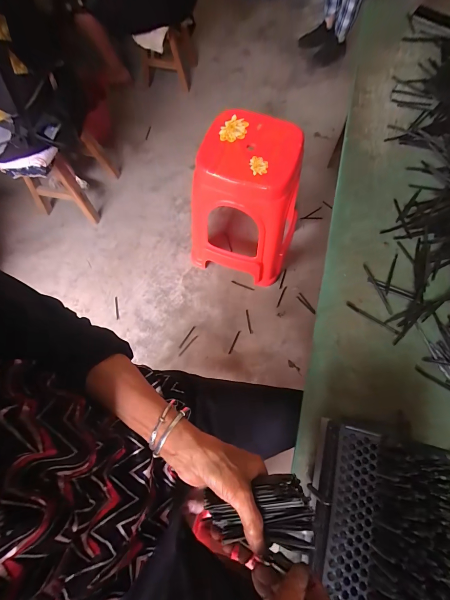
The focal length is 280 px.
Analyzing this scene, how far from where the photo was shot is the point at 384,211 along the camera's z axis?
58.1 centimetres

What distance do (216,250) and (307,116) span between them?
0.905m

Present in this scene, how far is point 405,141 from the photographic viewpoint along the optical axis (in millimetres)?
662

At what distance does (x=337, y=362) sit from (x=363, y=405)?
0.079 meters

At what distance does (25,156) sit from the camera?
0.951 meters

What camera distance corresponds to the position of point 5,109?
836mm

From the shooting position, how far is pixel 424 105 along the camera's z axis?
26.97 inches

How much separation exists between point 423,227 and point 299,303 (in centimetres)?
60.4

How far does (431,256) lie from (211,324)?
755 millimetres

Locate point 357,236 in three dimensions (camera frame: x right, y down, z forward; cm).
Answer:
(26.6, -12.5, 55.6)

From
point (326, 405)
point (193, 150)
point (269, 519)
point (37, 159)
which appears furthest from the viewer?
point (193, 150)

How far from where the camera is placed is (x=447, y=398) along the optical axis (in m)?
0.437

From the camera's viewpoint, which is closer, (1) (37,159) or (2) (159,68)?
(1) (37,159)

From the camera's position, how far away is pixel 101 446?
32.4 cm

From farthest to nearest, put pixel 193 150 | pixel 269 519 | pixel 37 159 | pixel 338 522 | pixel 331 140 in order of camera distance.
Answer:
pixel 193 150 → pixel 331 140 → pixel 37 159 → pixel 338 522 → pixel 269 519

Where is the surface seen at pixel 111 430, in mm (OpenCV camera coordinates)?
(-146, 169, 351)

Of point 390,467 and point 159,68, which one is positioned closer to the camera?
point 390,467

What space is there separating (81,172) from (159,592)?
1.591m

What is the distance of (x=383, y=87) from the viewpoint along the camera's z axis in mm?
755

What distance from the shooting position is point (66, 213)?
4.488 ft

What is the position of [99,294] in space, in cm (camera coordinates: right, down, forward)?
(-53.7, -1.9, 121.7)

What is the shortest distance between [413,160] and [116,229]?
118.8 centimetres

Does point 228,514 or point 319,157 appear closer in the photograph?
point 228,514
